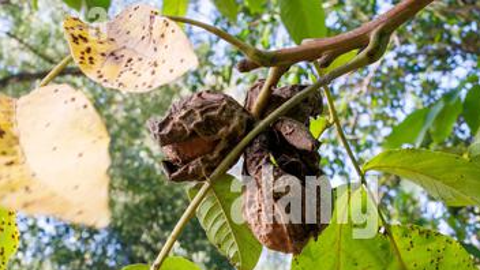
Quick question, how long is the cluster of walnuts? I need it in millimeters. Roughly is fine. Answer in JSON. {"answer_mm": 75}
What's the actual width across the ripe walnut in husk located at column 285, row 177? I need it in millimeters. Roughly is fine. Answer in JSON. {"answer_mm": 32}
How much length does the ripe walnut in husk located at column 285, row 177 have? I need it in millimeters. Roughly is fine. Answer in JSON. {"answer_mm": 63}
